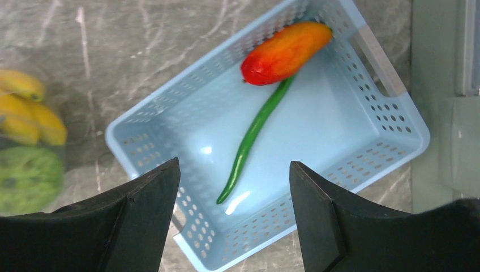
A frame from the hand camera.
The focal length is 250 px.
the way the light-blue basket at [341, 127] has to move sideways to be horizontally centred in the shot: left.
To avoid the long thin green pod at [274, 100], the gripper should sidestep left.
